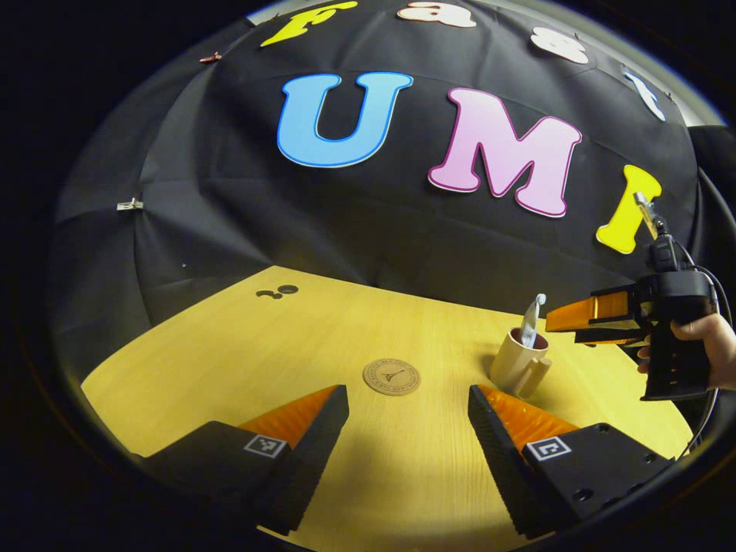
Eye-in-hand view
> Depth of the spot at pixel (254, 256) from the viewer?
It's roughly 709 millimetres from the lens.
> Determine whether the round brown coaster @ (391, 376) is positioned farther from the camera than the spot at pixel (510, 413).
yep
> The spot at pixel (539, 270) — depth?
The camera is 546 millimetres from the spot at pixel (539, 270).
> For the spot at pixel (377, 158) and the spot at pixel (525, 351), which is farther from the camera?
The spot at pixel (377, 158) sits farther back.
> Can you measure the spot at pixel (377, 158) to the round brown coaster @ (391, 376)?
Approximately 501 millimetres.
> How far does the spot at pixel (451, 165) lie from the point of view of this shot?
473 millimetres or so.
